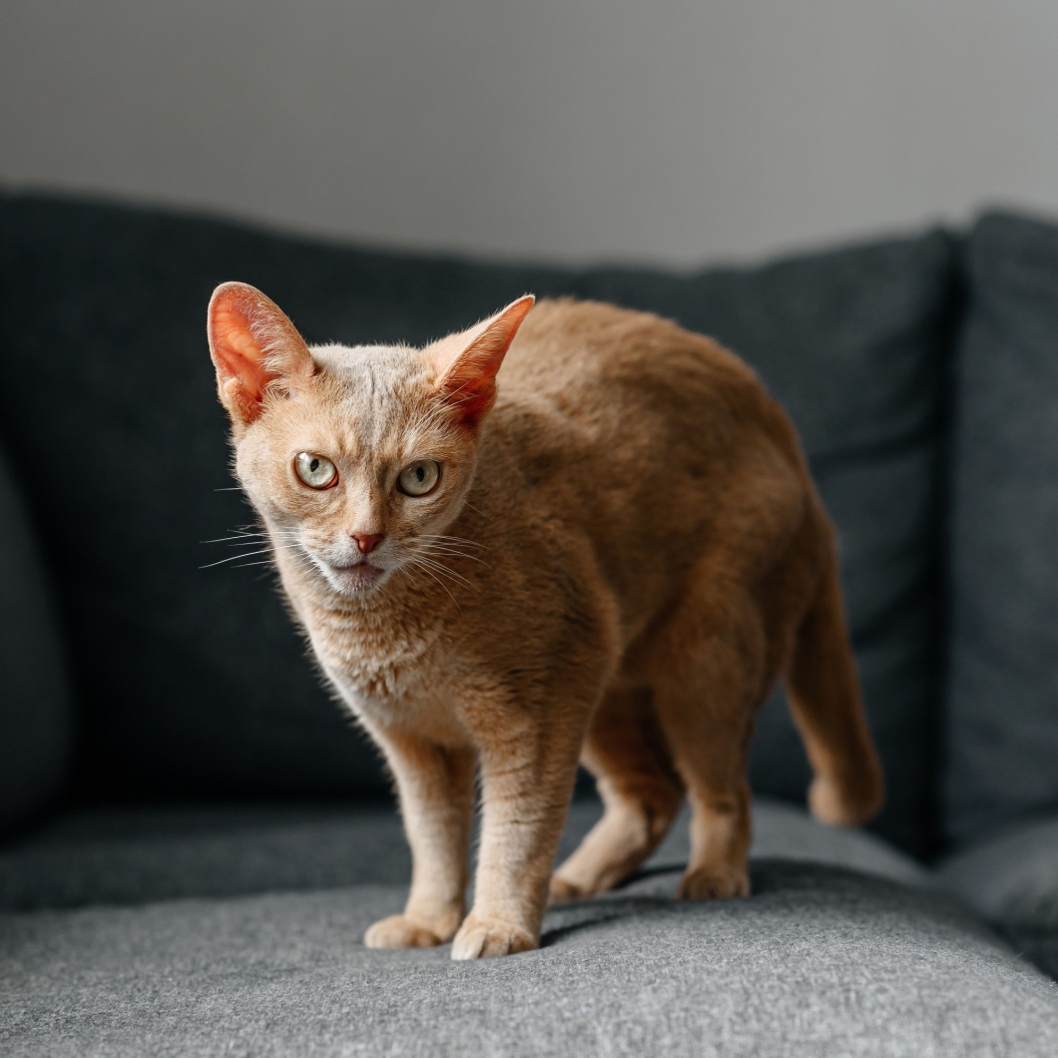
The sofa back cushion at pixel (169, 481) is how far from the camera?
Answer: From where the picture was taken, the sofa back cushion at pixel (169, 481) is about 106.4 cm away.
